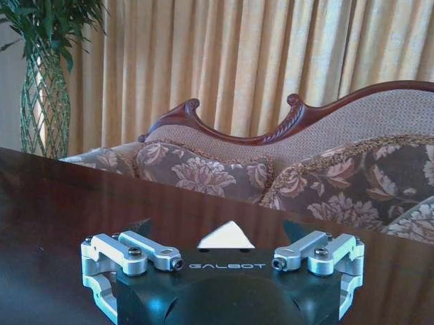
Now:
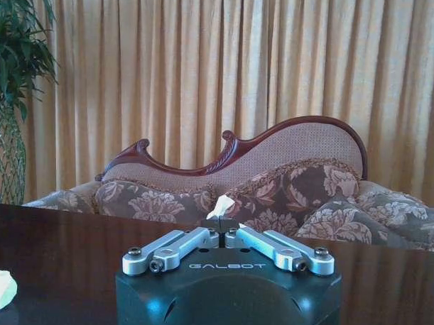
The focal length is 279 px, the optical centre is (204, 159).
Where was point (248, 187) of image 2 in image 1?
[317, 164]
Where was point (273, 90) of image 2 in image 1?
[352, 50]
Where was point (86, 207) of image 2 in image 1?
[126, 169]
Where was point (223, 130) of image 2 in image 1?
[286, 95]
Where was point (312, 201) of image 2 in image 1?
[404, 189]
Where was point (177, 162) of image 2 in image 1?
[228, 129]
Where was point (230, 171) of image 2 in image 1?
[292, 143]
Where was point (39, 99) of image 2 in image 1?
[86, 50]
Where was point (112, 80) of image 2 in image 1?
[163, 33]
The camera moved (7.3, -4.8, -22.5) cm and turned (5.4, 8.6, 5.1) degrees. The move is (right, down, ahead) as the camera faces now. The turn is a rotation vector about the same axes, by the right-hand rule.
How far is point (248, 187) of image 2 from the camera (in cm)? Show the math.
Same point in image 1: (317, 164)
Lens distortion: small
Without the rotation = (317, 164) rotated by (-5.4, -8.6, -5.1) degrees = (272, 182)
Shift in x = 272 − 248 = 24 px
Pixels from centre = 272 − 204 = 68 px
Depth = (focal length × move right − pixels from centre × move ahead) ÷ shift = (279 × 7.3 − 68 × (-22.5)) ÷ 24 = (2036.7 − (-1530)) ÷ 24 = 3566.7 ÷ 24 = 148.6 cm
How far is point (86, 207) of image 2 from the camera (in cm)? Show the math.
Same point in image 1: (126, 169)
Lens distortion: small
Without the rotation = (126, 169) rotated by (-5.4, -8.6, -5.1) degrees = (80, 206)
Shift in x = 80 − 86 = -6 px, too small to triangulate
Depth by eye ≈ 153.9 cm
